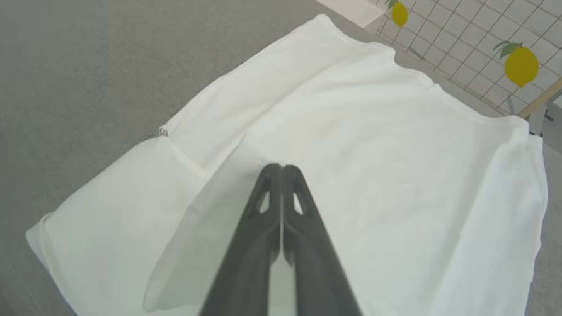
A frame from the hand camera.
Comparing how far pixel column 361, row 21 and pixel column 110, row 110 are from the camera, the nearer is pixel column 110, row 110.
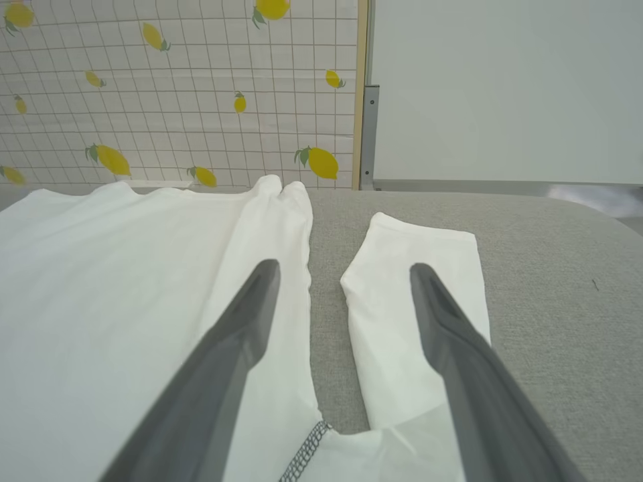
Comparing how far pixel column 391, row 335 and the wheeled white board at column 540, row 88 are from the camera, the nearer is pixel column 391, row 335.
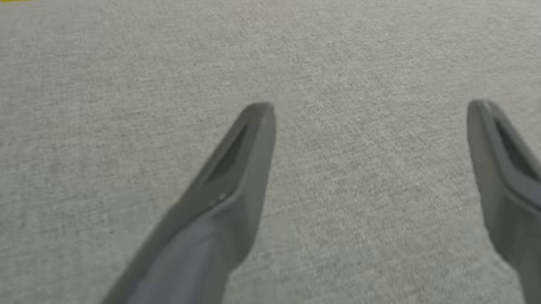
Comparing how far pixel column 513, row 198 and pixel column 175, row 5 are from the camera, the nearer is pixel column 513, row 198.
